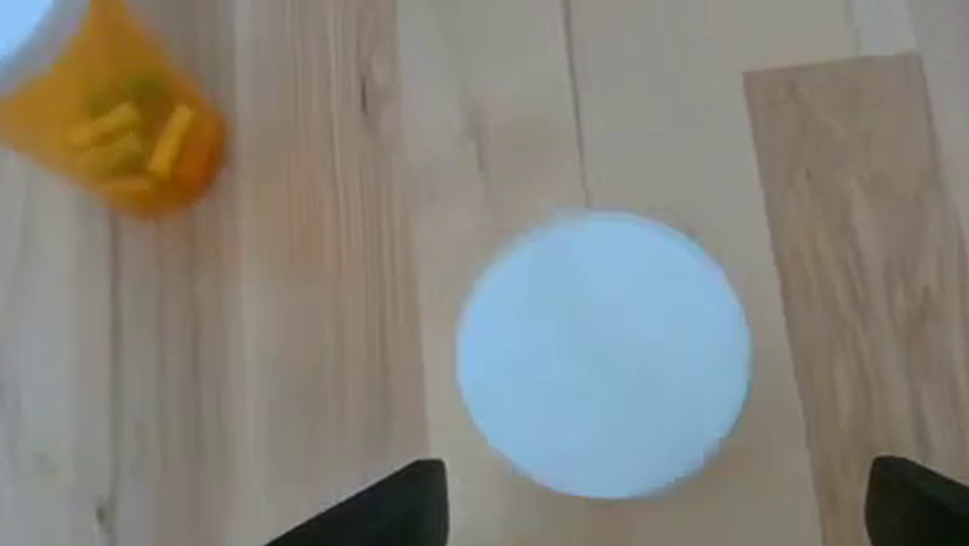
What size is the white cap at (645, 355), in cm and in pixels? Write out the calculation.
True size: about 4.4 cm
Endpoints: (458, 355), (750, 355)
Apparent size = 750 - 458 = 292 px
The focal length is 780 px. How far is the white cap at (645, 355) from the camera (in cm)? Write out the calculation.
Depth = focal length * true size / apparent size = 780 * 4.4 / 292 = 11.8 cm
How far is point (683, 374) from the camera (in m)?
0.116
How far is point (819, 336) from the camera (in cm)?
18.4
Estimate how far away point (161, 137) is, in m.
0.176
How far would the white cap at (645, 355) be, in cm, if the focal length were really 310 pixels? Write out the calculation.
Depth = focal length * true size / apparent size = 310 * 4.4 / 292 = 4.7 cm
